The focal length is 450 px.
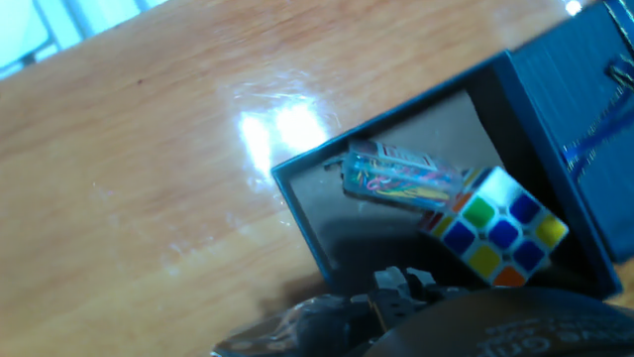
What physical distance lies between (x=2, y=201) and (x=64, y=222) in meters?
0.045

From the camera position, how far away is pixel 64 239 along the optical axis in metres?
0.309

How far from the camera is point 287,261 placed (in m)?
0.314

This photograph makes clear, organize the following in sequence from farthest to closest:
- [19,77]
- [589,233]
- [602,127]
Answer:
[19,77] → [602,127] → [589,233]

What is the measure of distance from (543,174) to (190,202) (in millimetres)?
227

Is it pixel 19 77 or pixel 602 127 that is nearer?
pixel 602 127

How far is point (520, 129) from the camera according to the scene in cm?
26.3

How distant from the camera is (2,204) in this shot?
307 millimetres

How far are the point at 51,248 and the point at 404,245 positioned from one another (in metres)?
0.244

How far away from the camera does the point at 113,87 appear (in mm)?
310

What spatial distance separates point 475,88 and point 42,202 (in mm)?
303

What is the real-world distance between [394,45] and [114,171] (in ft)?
0.699

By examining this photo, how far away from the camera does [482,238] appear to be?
0.258 metres

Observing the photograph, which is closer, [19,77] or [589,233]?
[589,233]

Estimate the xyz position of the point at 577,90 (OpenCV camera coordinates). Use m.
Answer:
(0.161, -0.057, 0.285)

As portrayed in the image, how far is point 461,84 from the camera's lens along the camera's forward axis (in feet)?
0.959

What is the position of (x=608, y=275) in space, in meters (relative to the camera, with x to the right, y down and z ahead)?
(0.157, 0.052, 0.248)

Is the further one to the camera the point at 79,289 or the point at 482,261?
the point at 79,289

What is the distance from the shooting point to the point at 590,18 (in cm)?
28.5

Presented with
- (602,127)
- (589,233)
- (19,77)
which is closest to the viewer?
(589,233)

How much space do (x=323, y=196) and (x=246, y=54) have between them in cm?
11.3

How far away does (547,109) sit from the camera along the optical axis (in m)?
0.285

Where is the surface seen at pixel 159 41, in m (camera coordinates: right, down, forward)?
(-0.113, -0.097, 0.310)
